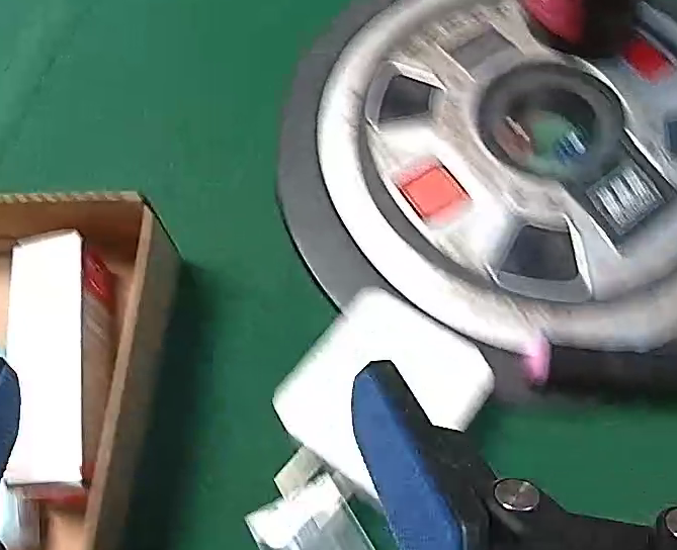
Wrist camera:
**Question:** The spot at (641,106) — depth, in meters?
**Answer:** 0.24 m

**Question:** Can you measure the spot at (641,106) to the spot at (239,12), in meters?
**Answer:** 0.21 m

**Question:** How far does the camera sit from the spot at (239,12), in meters?
**Answer:** 0.30 m

**Question:** Which one's nearer, the spot at (485,25) or the spot at (11,400)?
**Answer:** the spot at (11,400)

**Question:** How far does the camera sit from the spot at (419,498), in meters?
**Answer:** 0.09 m

